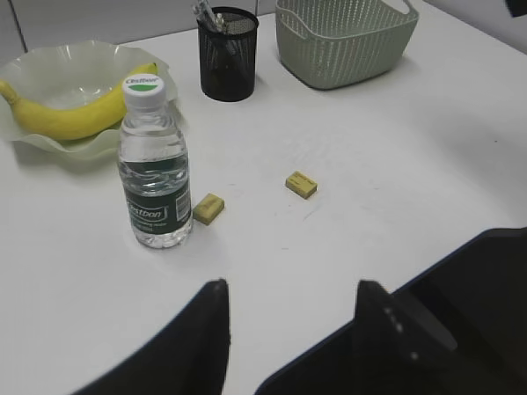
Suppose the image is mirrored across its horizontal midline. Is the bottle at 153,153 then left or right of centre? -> left
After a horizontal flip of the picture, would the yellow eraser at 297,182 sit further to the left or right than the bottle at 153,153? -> left
